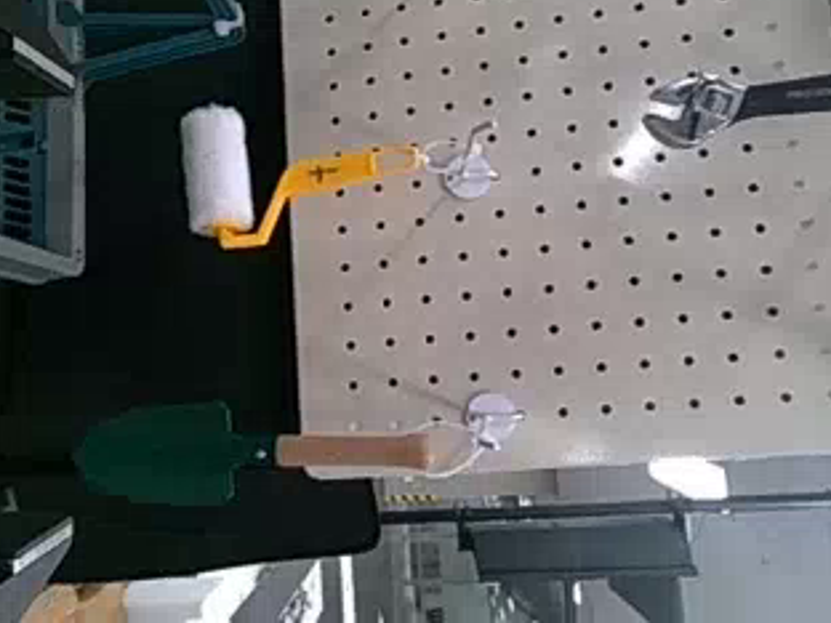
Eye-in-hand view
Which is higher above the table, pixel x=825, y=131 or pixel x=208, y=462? pixel x=208, y=462
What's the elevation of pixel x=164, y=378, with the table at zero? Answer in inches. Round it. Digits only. 0
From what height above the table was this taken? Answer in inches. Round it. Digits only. 17
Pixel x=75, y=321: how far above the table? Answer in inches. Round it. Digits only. 0
